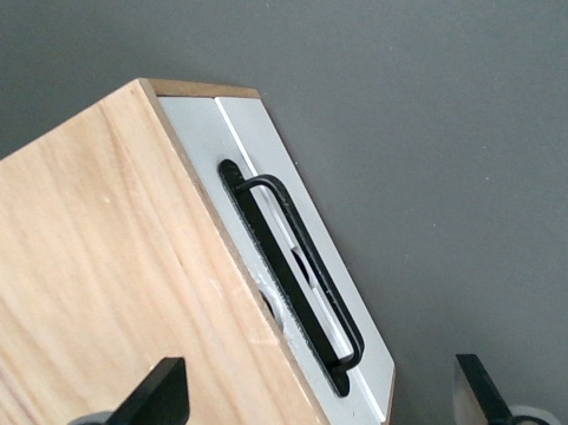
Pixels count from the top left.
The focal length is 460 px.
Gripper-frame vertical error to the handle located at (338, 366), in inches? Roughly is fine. down: 3
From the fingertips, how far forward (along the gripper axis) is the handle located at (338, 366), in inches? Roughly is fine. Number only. 8
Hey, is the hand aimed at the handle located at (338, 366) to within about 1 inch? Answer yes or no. no
